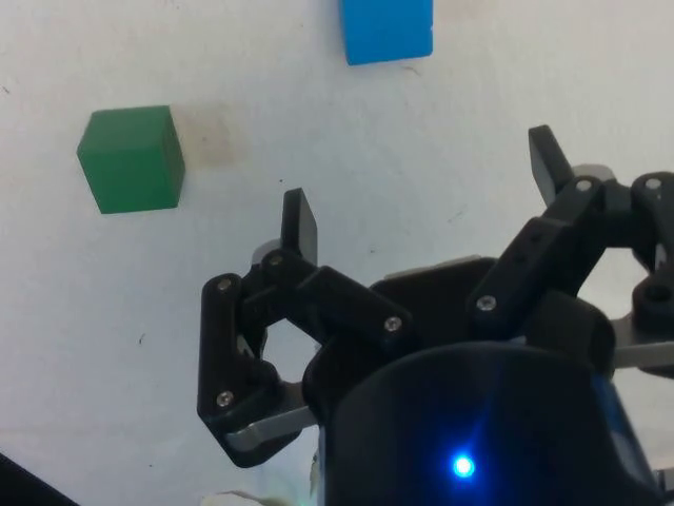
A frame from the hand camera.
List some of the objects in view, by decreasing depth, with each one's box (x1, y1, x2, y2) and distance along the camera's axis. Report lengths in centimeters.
green cube: [78, 106, 184, 214], 39.5 cm
blue cube: [340, 0, 433, 65], 35.1 cm

